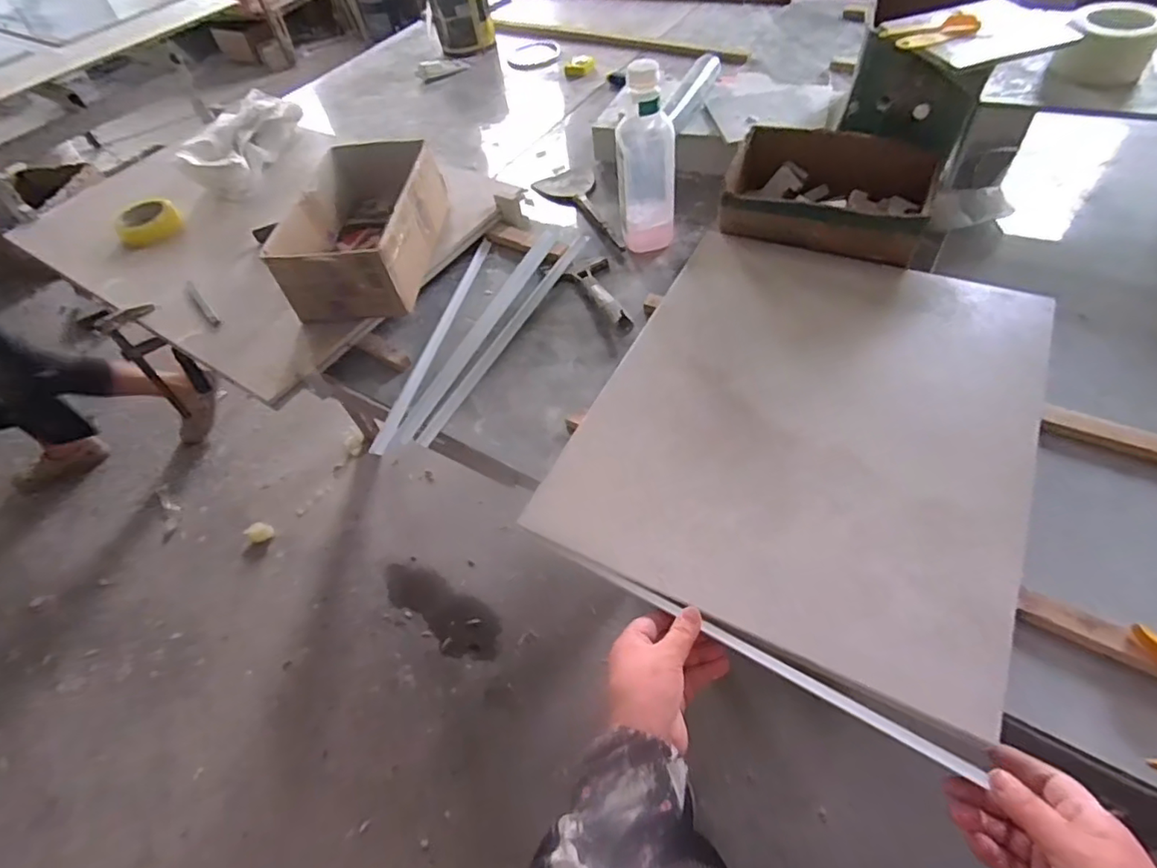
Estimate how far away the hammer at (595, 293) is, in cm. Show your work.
Edge pixels: (593, 257), (622, 331)
True size across the line of sight: about 11.4 cm
Size in pixels = sqrt((622 - 593)^2 + (331 - 257)^2) = 79 px
Focal length: about 570 px
Distance from the camera = focal length * true size / size in pixels = 570 * 11.4 / 79 = 82.3 cm
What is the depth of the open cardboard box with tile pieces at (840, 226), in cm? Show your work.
Edge pixels: (725, 179), (929, 217)
True size across the line of sight: about 29.2 cm
Size in pixels = sqrt((929 - 725)^2 + (217 - 179)^2) = 208 px
Distance from the camera = focal length * true size / size in pixels = 570 * 29.2 / 208 = 80.0 cm
